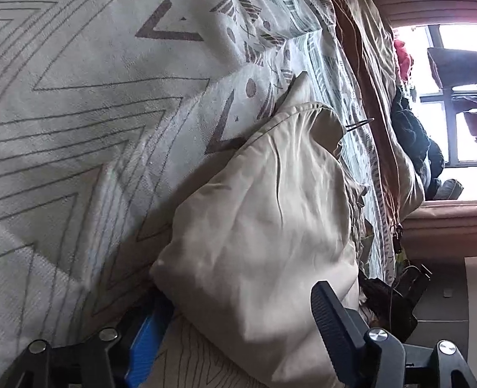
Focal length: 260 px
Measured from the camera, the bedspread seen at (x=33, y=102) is 6.3 centimeters away.
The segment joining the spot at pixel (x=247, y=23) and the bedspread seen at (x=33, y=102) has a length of 18.9 centimeters.
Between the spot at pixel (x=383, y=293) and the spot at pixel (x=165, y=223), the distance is 31.1 centimeters.
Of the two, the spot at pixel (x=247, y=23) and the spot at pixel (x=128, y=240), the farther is the spot at pixel (x=247, y=23).
